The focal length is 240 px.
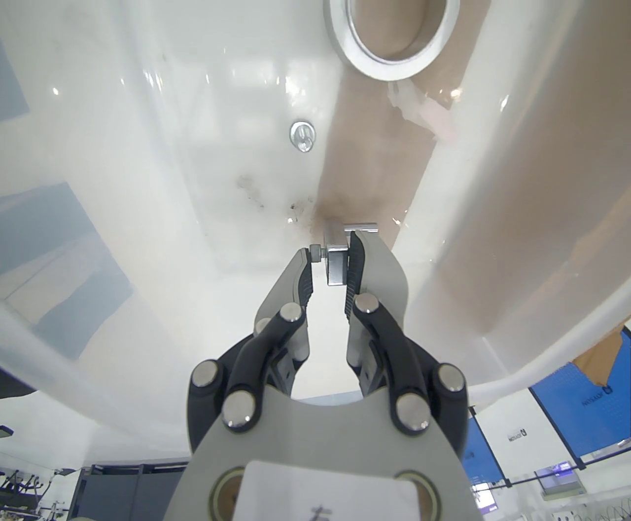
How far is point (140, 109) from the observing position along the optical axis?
96 mm

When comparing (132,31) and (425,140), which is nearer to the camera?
(132,31)

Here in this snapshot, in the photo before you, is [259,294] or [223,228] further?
[259,294]

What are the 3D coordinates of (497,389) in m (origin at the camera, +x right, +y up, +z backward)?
(0.101, -0.082, -0.133)

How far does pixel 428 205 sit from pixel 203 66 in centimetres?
14.5

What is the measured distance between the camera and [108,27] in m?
0.076

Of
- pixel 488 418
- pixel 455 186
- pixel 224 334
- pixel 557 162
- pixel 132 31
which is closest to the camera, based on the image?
pixel 132 31

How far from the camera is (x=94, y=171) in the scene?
107mm

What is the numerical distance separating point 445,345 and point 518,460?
407.4 centimetres

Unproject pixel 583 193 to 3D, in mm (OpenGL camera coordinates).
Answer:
(116, 25, -100)

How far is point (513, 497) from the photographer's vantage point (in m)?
2.775

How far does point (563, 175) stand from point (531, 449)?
4.059 metres

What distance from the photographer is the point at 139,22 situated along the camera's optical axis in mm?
78

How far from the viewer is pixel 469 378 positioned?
144 mm

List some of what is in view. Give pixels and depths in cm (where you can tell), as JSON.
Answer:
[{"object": "brown cardboard sheet", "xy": [374, 163], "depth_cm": 13.4}, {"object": "metal ring", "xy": [389, 71]}, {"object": "bolt", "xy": [315, 253], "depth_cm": 12.8}]

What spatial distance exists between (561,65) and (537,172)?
2.15 inches

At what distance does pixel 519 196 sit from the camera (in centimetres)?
13.4

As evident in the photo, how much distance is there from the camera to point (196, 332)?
0.660 feet
